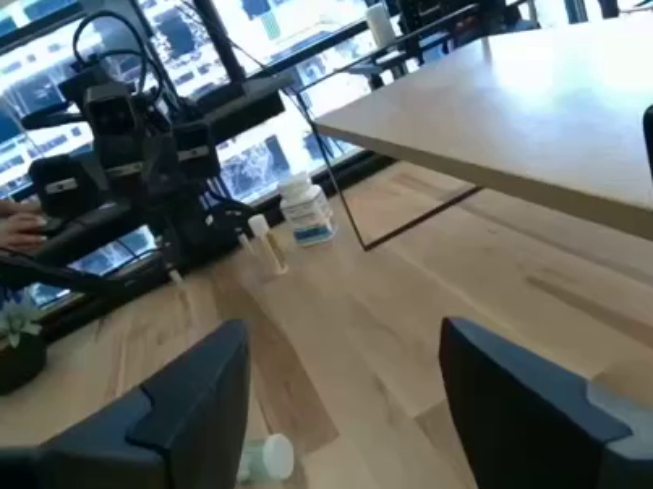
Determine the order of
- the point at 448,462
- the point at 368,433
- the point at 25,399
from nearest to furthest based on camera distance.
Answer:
the point at 448,462, the point at 368,433, the point at 25,399

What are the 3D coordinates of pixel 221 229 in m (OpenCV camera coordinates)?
(-0.147, -0.021, 0.726)

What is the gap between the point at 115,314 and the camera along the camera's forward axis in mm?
696

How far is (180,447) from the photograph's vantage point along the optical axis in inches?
2.40

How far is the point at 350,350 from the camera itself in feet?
1.365

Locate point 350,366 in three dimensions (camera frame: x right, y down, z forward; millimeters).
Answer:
(18, 93, 397)

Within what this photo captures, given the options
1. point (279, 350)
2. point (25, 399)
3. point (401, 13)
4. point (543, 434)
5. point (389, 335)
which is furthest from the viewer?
point (401, 13)

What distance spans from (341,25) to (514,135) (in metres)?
2.594

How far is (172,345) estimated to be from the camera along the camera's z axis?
547mm

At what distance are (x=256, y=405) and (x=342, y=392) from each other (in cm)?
7.2

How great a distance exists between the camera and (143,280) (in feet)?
2.364

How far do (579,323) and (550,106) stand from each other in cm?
15.0

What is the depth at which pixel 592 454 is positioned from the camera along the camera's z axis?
0.062 meters

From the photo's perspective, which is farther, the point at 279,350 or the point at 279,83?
the point at 279,83

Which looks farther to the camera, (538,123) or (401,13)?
(401,13)

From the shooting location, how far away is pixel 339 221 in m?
0.666

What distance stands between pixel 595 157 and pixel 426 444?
0.616 feet

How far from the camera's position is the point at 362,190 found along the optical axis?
72.9 cm

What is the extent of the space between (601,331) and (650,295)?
4.3 cm

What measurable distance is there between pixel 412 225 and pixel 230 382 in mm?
498

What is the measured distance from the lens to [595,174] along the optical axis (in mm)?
190

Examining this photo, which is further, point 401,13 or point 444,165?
point 401,13

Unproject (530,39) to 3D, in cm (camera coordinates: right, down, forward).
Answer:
(16.5, -16.6, 43.2)
